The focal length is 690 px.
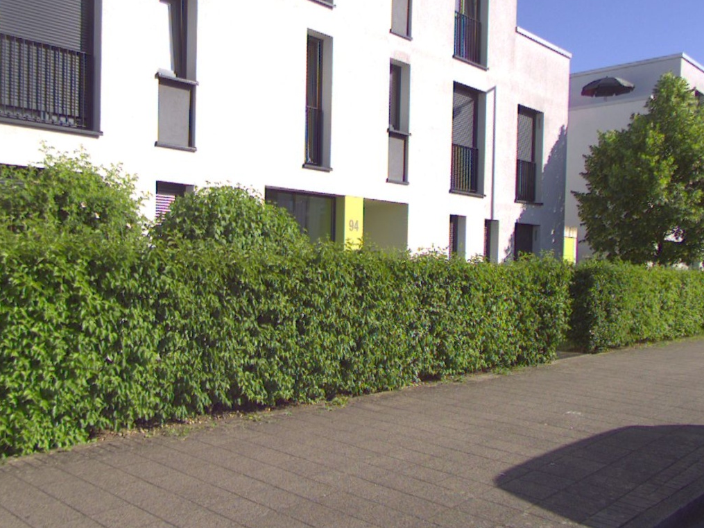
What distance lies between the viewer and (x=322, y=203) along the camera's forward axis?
1343 cm

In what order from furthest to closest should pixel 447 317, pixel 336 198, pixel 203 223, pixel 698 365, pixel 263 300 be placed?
pixel 336 198 → pixel 698 365 → pixel 447 317 → pixel 203 223 → pixel 263 300

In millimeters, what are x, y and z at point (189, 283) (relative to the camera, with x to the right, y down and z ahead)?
(-1357, 154, 5636)

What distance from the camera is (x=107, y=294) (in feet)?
16.5

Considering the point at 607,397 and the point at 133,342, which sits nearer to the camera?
the point at 133,342

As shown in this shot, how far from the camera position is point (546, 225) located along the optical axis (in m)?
19.3

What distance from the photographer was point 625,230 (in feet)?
61.1

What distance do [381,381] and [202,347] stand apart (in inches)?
104

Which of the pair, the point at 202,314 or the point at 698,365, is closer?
the point at 202,314

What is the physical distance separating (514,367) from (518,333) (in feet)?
1.92

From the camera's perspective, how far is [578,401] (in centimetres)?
772

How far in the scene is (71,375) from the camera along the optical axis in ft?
15.7

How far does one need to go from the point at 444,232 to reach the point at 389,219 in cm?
139

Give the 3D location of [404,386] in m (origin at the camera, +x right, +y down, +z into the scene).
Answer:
(0.56, 1.33, 7.92)

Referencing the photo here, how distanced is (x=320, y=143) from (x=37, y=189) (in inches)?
293

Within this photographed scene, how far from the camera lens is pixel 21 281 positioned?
4436mm

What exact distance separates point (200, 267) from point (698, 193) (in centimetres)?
1576

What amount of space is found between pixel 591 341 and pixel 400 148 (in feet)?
16.2

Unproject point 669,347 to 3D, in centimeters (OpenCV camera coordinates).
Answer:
(547, 142, 1332)

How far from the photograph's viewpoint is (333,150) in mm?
12610

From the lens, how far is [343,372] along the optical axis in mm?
7376

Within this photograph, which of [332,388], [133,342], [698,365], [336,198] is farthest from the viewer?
[336,198]

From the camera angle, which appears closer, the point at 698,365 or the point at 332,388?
the point at 332,388
